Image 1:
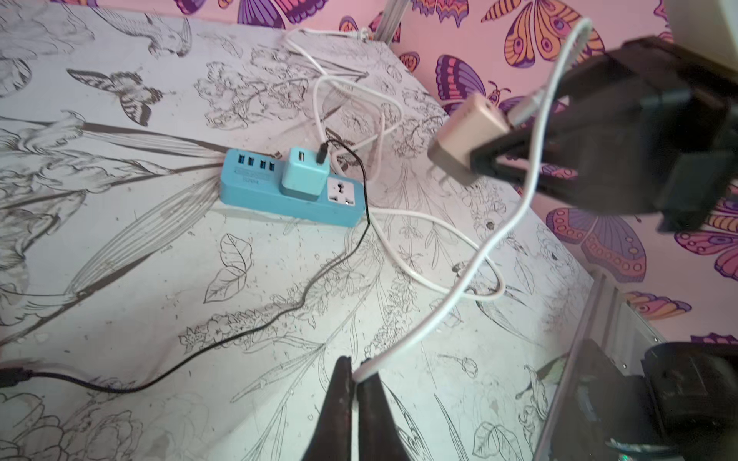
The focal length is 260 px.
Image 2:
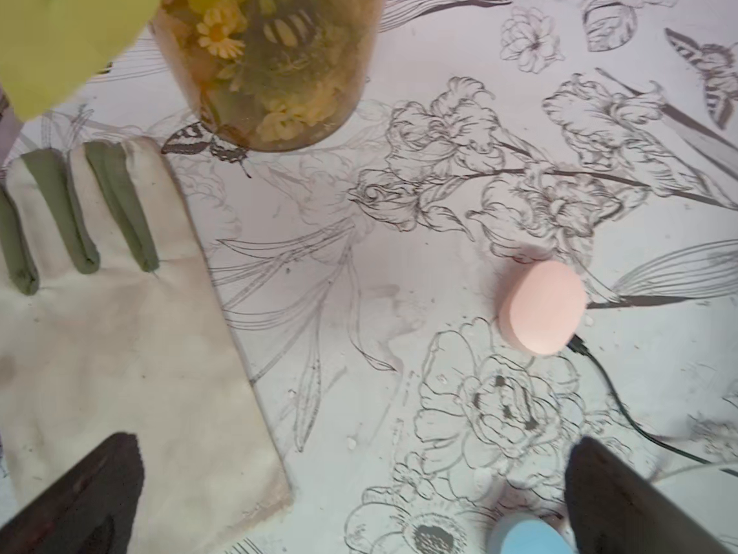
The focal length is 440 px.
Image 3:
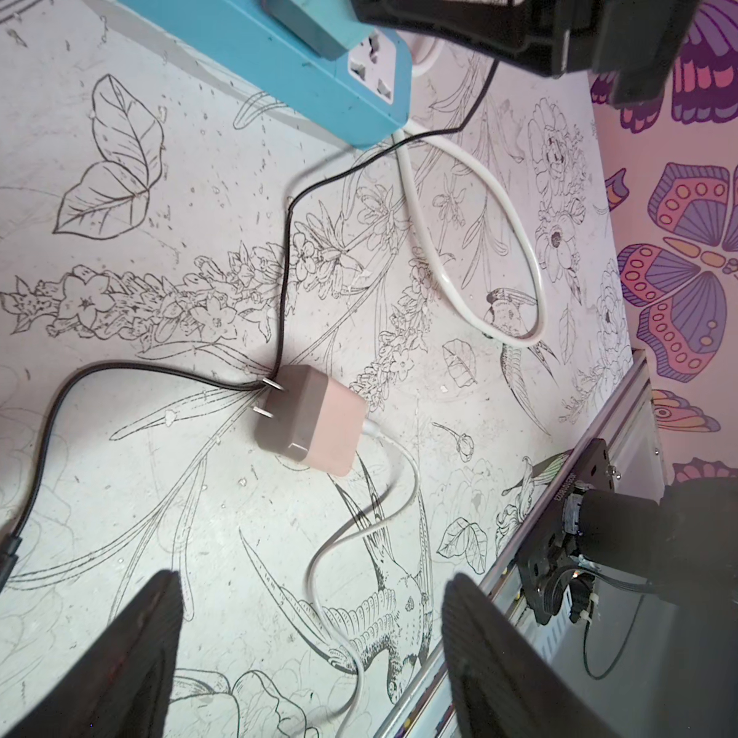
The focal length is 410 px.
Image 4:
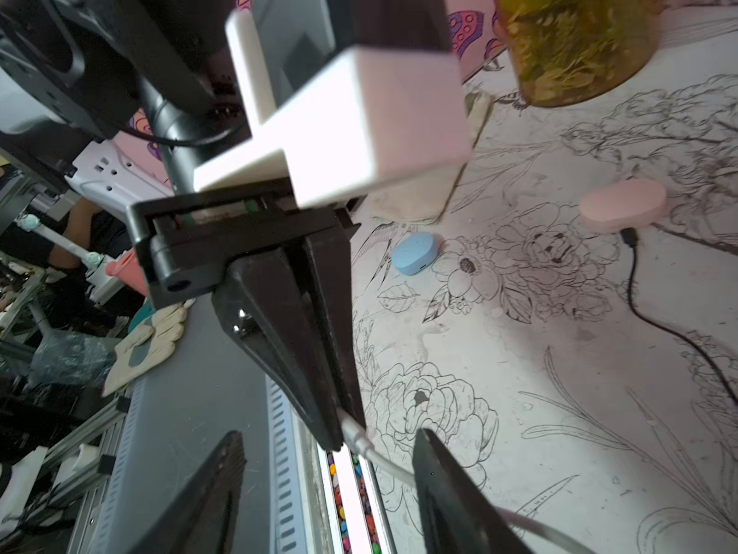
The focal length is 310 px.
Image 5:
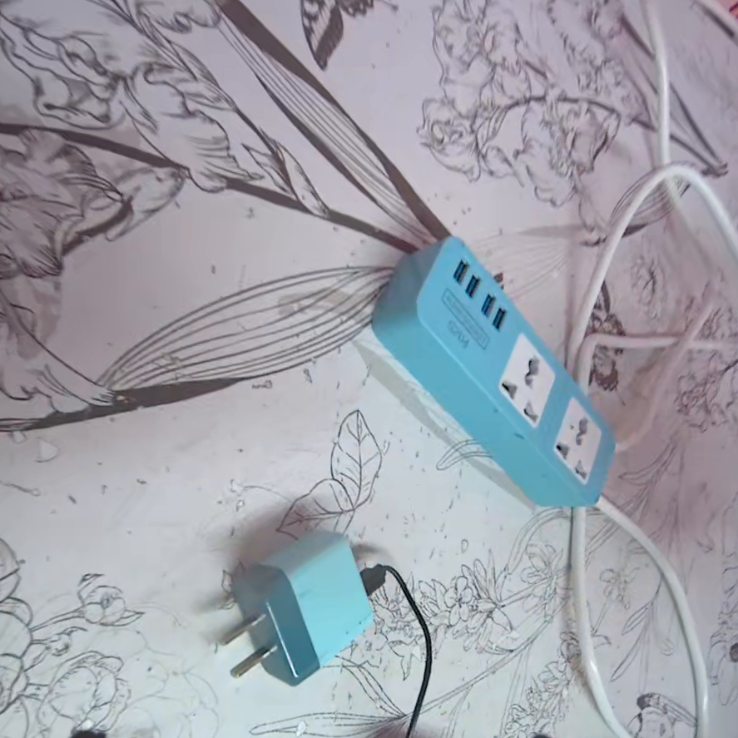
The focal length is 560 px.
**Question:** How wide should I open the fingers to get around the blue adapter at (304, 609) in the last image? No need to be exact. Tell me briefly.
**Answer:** Close to 0.05 m.

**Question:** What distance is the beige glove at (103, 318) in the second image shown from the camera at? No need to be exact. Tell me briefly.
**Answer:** The beige glove at (103, 318) in the second image shown sits about 0.26 m away.

